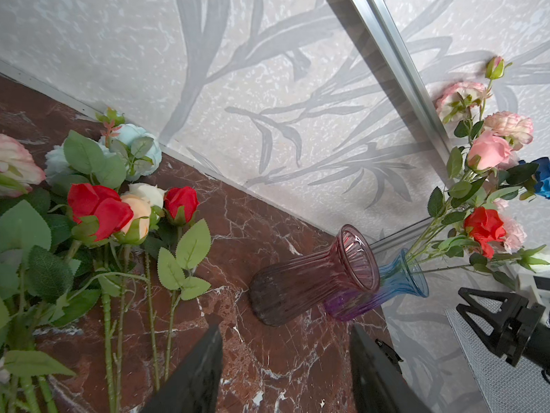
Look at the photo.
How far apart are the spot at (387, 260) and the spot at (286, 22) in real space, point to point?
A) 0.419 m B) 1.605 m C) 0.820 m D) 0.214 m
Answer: C
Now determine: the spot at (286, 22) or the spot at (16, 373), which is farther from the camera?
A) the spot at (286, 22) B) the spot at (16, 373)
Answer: A
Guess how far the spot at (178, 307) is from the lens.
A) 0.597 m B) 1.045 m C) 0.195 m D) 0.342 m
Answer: D
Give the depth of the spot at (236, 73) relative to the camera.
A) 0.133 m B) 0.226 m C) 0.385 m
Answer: C
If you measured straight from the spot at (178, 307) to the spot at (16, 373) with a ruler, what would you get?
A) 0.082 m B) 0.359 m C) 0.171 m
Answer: C
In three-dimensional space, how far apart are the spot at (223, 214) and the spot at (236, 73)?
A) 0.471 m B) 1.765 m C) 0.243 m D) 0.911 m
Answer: C
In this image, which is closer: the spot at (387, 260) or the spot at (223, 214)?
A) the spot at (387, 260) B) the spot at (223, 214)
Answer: B
